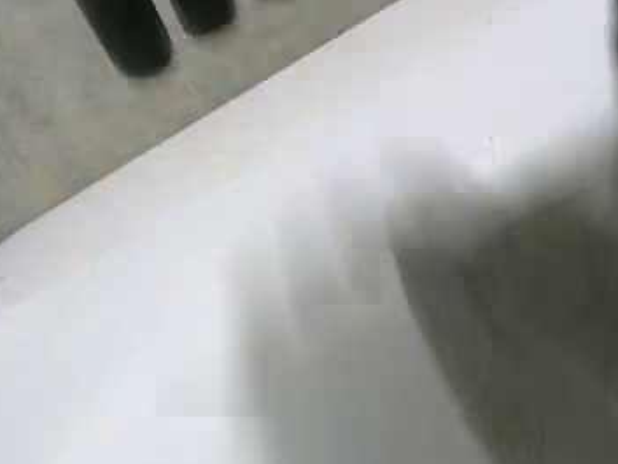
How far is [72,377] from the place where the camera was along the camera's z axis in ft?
1.044

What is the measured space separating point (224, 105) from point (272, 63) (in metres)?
0.049

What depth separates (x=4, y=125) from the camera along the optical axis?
0.514m

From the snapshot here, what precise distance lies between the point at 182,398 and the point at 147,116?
308mm

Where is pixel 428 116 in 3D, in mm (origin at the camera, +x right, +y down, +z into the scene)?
(61, -59, 344)

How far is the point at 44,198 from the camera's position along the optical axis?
0.540 metres

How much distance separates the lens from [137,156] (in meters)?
0.524

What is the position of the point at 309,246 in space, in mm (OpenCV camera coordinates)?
(1, 6, 305)

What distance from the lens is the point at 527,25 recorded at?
0.362 meters

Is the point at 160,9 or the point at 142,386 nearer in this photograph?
the point at 142,386

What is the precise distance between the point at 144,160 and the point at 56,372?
0.711 ft

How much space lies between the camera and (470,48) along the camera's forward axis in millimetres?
380

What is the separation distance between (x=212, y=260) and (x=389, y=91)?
0.140 meters

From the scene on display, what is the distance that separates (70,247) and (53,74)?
14.0 centimetres

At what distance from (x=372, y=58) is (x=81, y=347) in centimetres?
24.4

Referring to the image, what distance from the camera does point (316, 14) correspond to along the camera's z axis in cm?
50.8

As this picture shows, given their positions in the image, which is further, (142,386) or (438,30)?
(438,30)

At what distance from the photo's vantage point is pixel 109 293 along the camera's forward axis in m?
0.366

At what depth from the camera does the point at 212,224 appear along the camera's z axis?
1.212ft

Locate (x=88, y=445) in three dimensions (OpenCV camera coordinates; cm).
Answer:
(-8.1, 7.9, 27.2)
